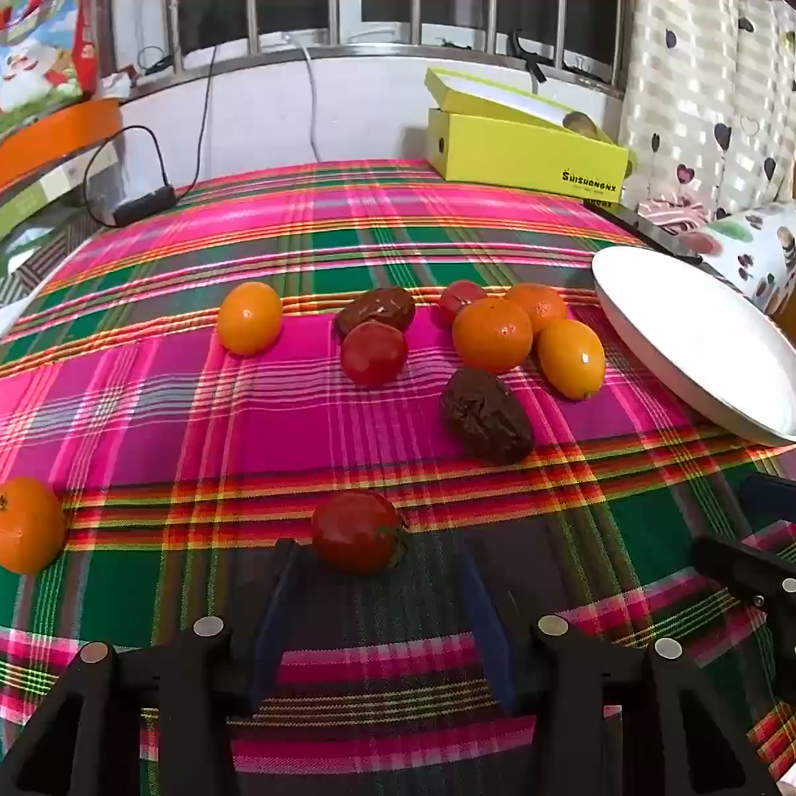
(1) How wide is the small red tomato at (374, 352), so I know how far to open the claw, in mm? Roughly is fine. Leave out the unit.
Solution: 27
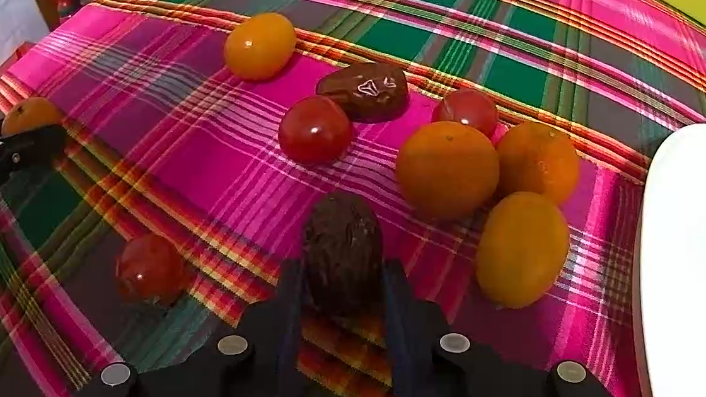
(2) How wide is the orange at (447, 166), so I know how far to open the claw, in mm? Roughly is fine. Leave out the unit.
Solution: 36
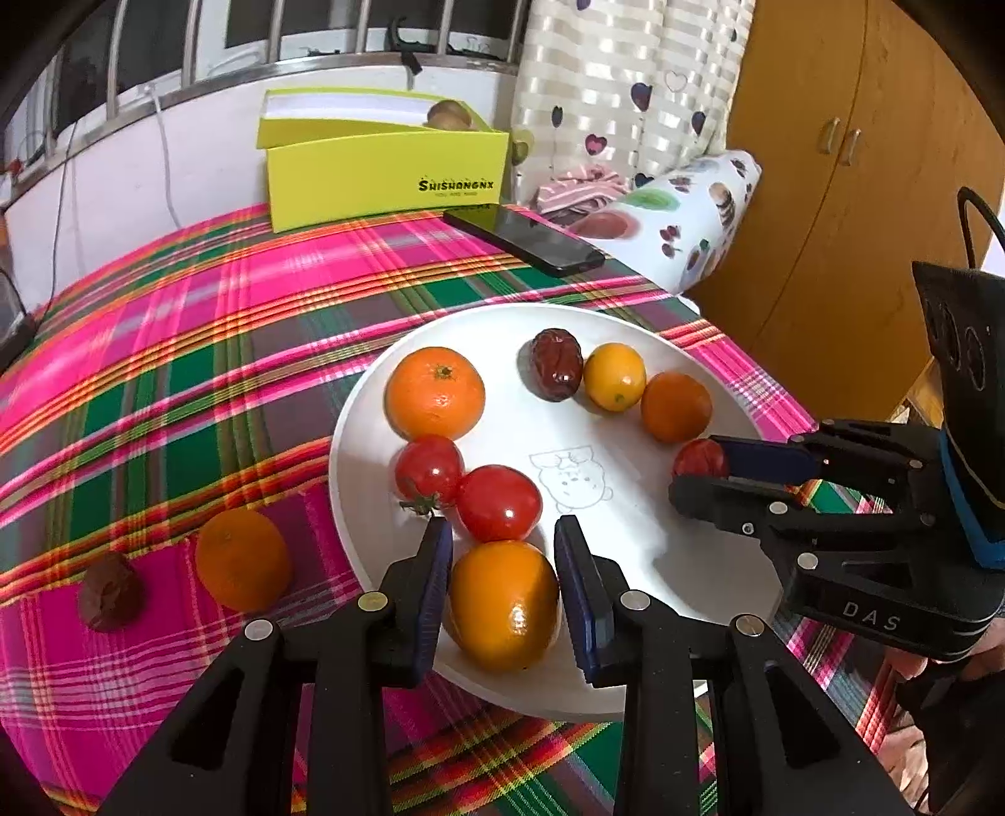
(3) How wide is the brown date, so I know how far to open the claw, in mm? Roughly is fine. Leave out the unit.
Solution: 25
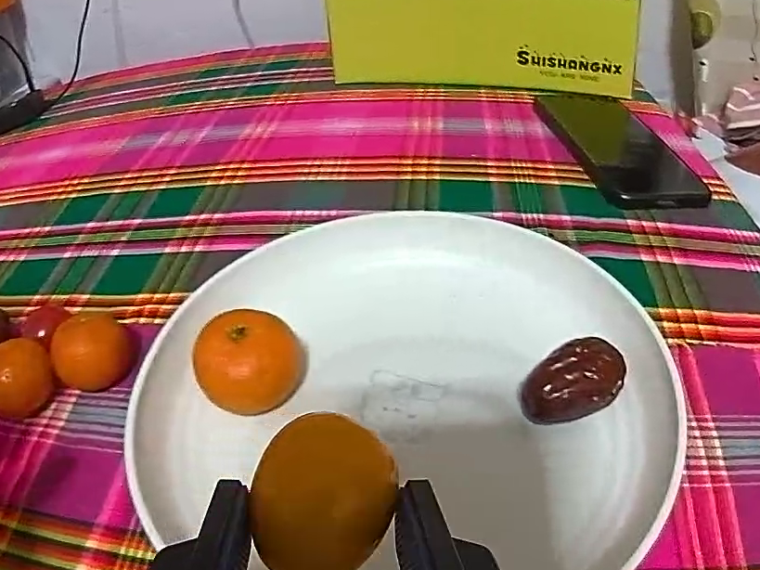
(4) How wide is the orange fruit at (246, 352), so I know how far to open the claw, in mm? Roughly is fine. Leave out the unit.
Solution: 40
